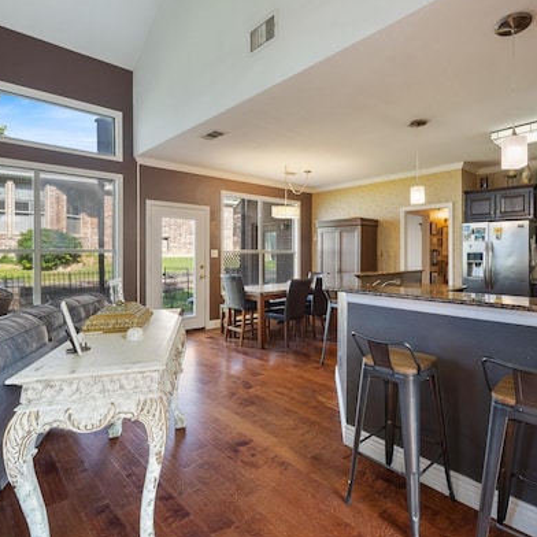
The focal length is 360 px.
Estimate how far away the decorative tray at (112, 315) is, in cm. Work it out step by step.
Opposite edges: (86, 319), (151, 316)
Physical size ~ 34.7 cm
Size in pixels = sqrt((151 - 86)**2 + (319 - 316)**2) = 65 px
Distance from the camera = focal length * physical size / size in pixels = 360 * 34.7 / 65 = 192.2 cm
